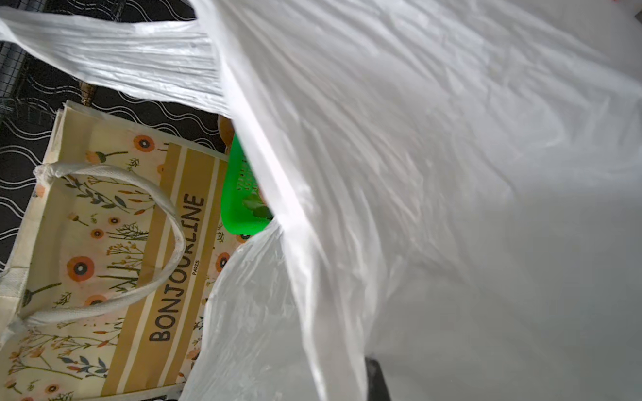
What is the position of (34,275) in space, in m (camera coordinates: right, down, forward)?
(-0.314, 0.078, 0.407)

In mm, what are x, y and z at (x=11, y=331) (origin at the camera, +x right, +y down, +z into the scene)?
(-320, 129, 388)

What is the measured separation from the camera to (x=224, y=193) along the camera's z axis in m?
0.532

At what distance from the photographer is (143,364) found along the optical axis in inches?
19.62

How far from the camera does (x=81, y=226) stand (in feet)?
1.504

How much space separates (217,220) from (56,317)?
22.2cm

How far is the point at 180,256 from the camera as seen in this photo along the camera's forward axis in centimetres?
48.2

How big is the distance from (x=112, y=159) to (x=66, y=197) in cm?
7.0

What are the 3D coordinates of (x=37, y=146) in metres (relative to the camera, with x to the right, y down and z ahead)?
(-0.478, -0.087, 0.621)

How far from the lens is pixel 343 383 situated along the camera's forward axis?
8.2 cm

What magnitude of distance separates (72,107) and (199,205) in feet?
0.638

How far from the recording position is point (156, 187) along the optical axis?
0.471 m

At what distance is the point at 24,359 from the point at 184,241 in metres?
0.198

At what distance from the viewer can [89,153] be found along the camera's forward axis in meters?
0.473

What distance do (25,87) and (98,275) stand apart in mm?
369

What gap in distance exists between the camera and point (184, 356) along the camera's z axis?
1.757 feet

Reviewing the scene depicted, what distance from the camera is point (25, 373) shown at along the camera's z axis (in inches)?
16.67

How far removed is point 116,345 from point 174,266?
0.403 feet
